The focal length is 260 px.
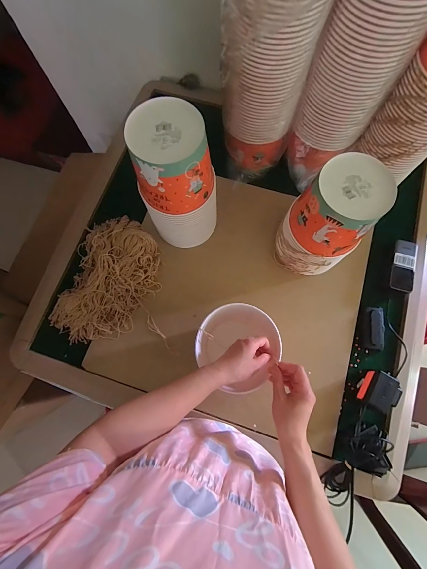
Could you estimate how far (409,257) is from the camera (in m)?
0.64

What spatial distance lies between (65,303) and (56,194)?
0.63 m

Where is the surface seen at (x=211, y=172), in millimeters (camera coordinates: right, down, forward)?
(-5, -216, 508)

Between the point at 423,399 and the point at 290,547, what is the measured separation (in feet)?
3.22

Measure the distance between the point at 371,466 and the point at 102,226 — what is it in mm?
815

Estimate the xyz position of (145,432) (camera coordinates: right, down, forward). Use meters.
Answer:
(-0.099, 0.217, 0.386)

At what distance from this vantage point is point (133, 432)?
381 mm

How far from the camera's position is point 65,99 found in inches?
42.19

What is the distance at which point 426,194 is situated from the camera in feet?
2.37

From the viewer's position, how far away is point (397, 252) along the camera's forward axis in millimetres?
640

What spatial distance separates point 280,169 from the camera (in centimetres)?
71.1

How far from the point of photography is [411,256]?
2.092 feet

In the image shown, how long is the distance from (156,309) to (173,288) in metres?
0.07

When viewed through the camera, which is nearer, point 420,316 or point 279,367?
point 279,367

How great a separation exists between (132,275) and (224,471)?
17.40 inches

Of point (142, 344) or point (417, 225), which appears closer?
point (142, 344)

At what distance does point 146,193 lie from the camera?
0.50 meters

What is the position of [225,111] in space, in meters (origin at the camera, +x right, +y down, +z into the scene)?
(0.028, -0.390, 0.593)

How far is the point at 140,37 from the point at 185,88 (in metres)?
0.34

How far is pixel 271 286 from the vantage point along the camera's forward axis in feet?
2.21

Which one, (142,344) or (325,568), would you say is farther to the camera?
(142,344)

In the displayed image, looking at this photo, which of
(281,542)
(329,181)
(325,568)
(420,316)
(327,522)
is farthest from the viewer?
(420,316)

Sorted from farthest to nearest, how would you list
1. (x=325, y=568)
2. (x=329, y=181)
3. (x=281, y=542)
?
(x=329, y=181), (x=325, y=568), (x=281, y=542)
